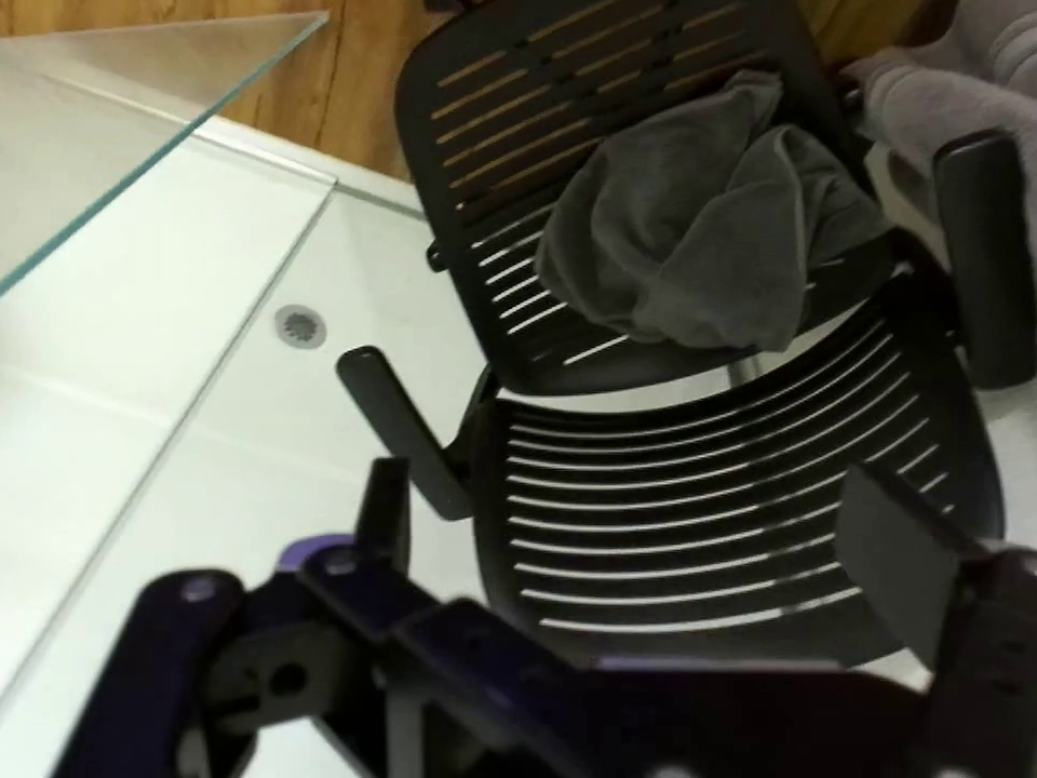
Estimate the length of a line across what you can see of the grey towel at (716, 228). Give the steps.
Physical span: about 27.8 cm
Edges: (609, 138), (802, 301)
Span in the image = sqrt((802 - 609)^2 + (301 - 138)^2) = 253 px
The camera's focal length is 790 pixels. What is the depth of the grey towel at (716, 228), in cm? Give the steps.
Distance from the camera = focal length * physical span / span in the image = 790 * 27.8 / 253 = 86.8 cm
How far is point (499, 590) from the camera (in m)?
0.781
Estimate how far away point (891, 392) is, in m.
0.769
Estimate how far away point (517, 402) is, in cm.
97.6
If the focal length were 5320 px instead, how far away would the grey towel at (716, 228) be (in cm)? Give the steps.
Distance from the camera = focal length * physical span / span in the image = 5320 * 27.8 / 253 = 584.6 cm
